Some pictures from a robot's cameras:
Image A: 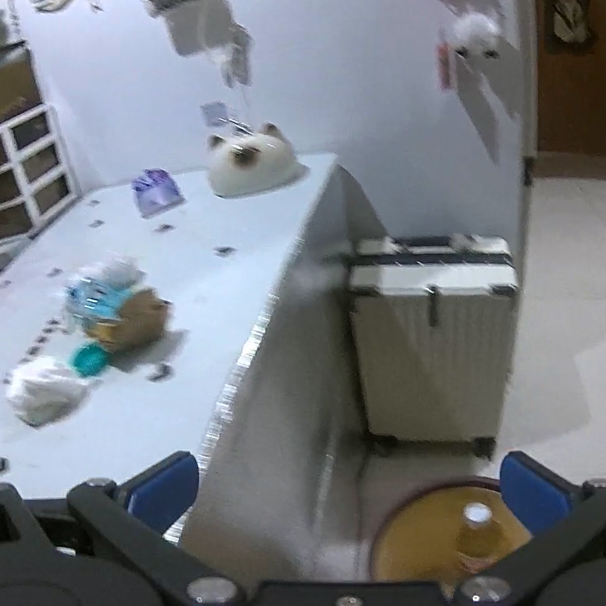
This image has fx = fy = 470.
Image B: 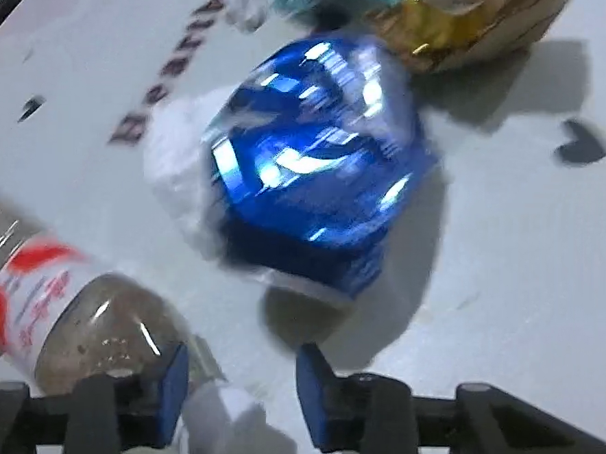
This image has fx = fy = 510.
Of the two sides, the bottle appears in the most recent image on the left.
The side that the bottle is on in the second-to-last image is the right.
